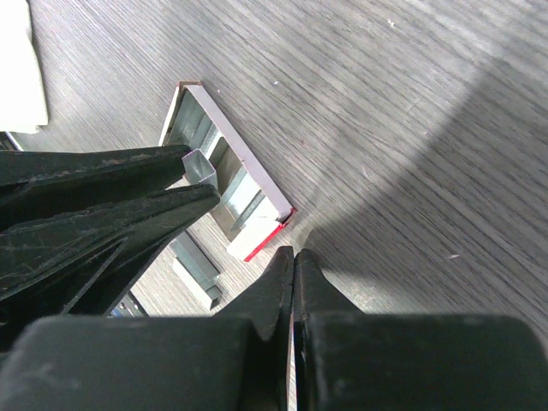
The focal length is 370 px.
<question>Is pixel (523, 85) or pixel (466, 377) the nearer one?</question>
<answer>The closer one is pixel (466, 377).</answer>
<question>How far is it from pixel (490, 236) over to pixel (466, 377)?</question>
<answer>About 77 mm.</answer>
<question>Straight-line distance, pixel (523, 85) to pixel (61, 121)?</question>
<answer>Close to 318 mm.</answer>
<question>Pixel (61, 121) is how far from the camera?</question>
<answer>It's 302 mm away.</answer>
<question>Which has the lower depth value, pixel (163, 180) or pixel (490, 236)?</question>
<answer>That would be pixel (490, 236).</answer>
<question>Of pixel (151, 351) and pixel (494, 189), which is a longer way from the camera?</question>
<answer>That's pixel (494, 189).</answer>
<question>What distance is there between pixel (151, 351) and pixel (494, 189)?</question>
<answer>Roughly 89 mm in a straight line.</answer>
